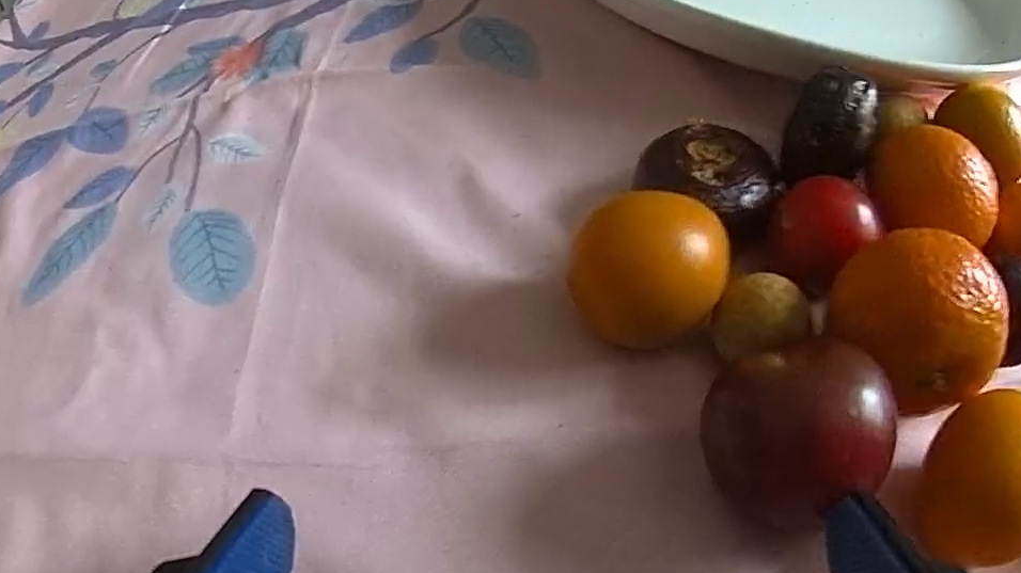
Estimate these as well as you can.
> Considering only width, is the smooth orange fruit located at (x=648, y=261) narrow enough to pass between fingers opened to 0.06 meters? Yes or no?
Yes
> In camera-relative terms, what left/right, up/down and forward/back movement carries the dark brown fruit located at (x=702, y=160) to the position of the smooth orange fruit located at (x=648, y=261)?
0.019 meters left; 0.029 meters down; 0.028 meters back
